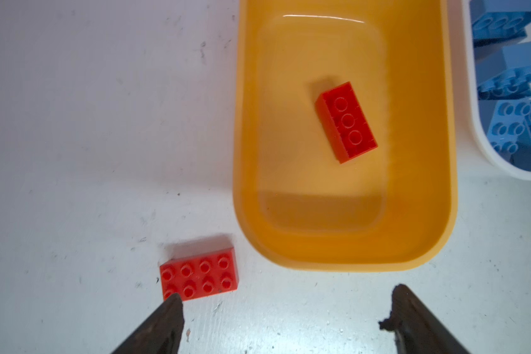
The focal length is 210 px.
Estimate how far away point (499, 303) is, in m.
0.217
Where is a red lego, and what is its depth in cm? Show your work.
Position in the image: (346, 126)
Opposite edges: (329, 89), (358, 155)
Size in pixels = √((358 - 329)² + (155 - 89)²) = 72 px
Physical size ≈ 6.4 cm
Distance from the camera = focal length · physical size / size in pixels = 210 · 6.4 / 72 = 18.7 cm
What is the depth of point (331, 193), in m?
0.215
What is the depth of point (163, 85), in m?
0.217
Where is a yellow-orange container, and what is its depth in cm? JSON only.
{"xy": [365, 214], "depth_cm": 21.5}
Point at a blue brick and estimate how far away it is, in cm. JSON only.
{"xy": [501, 19], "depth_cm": 18.8}
